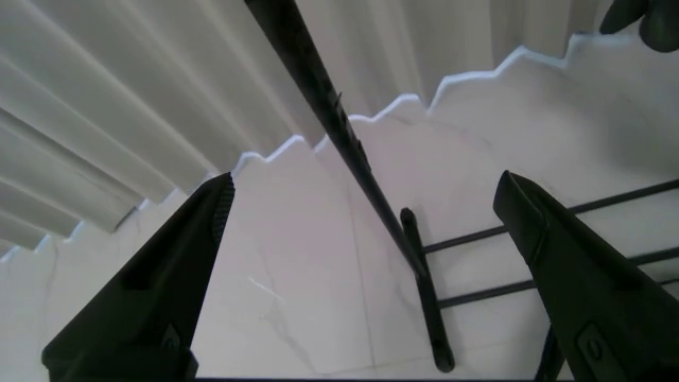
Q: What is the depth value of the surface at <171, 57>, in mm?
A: 1001 mm.
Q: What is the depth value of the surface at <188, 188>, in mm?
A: 1356 mm.
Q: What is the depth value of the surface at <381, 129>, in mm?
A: 1200 mm.
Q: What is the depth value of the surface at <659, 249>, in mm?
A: 713 mm.
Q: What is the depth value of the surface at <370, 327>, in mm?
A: 855 mm.
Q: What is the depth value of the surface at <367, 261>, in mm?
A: 951 mm.
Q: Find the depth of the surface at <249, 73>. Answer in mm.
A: 1066 mm.
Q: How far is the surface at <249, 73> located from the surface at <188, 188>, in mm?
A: 554 mm.
